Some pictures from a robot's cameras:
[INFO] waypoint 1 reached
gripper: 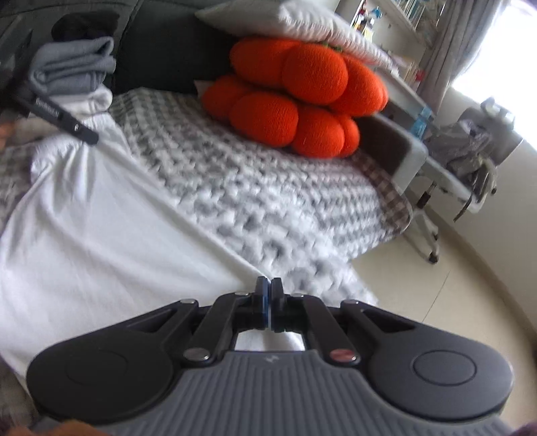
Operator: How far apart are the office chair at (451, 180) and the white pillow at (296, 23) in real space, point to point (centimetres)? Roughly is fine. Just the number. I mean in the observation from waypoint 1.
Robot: 105
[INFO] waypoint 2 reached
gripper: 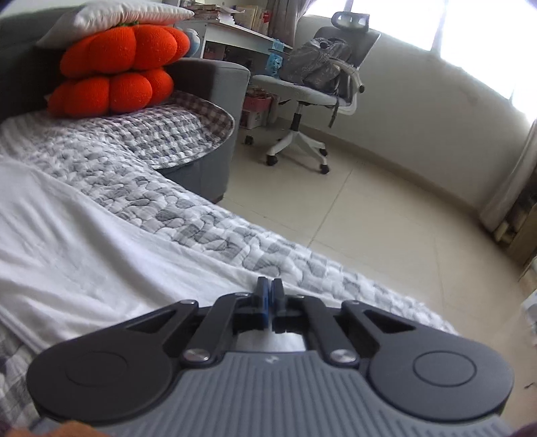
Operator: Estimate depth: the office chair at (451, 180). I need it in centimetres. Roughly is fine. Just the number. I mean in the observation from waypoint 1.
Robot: 96
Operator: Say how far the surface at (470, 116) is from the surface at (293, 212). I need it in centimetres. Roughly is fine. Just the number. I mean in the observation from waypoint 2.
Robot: 168
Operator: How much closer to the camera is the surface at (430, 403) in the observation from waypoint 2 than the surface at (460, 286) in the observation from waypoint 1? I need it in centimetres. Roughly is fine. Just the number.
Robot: 111
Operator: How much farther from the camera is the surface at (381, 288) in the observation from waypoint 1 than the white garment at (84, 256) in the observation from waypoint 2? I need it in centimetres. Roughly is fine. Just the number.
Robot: 74
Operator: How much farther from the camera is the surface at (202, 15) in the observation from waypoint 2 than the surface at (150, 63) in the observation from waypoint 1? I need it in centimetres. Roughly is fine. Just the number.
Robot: 41
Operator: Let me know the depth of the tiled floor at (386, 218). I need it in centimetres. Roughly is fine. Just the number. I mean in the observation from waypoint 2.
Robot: 119
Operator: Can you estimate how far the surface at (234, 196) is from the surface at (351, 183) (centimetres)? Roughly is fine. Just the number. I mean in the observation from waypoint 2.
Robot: 76
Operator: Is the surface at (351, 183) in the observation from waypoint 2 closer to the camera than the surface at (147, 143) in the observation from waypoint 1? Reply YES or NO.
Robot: NO.
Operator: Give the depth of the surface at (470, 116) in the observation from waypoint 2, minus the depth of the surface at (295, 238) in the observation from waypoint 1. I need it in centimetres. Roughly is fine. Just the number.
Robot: 109
